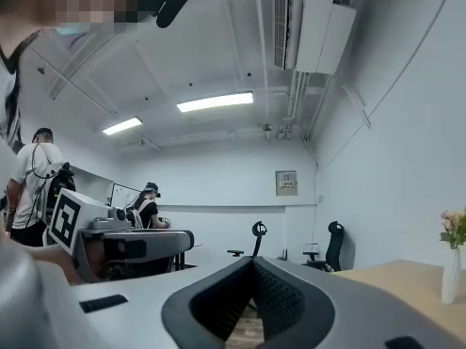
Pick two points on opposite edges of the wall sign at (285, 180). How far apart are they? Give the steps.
Physical size ≈ 53.9 cm
Edges: (285, 171), (287, 195)
Size in pixels = sqrt((287 - 285)^2 + (195 - 171)^2) = 24 px
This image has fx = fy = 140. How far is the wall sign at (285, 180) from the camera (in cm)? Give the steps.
Distance = focal length * physical size / size in pixels = 140 * 53.9 / 24 = 314.4 cm
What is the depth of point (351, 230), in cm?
170.5
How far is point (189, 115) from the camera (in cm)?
277.9
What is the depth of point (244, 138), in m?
3.456
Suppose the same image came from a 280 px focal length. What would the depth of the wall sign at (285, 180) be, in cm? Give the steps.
Distance = focal length * physical size / size in pixels = 280 * 53.9 / 24 = 628.8 cm
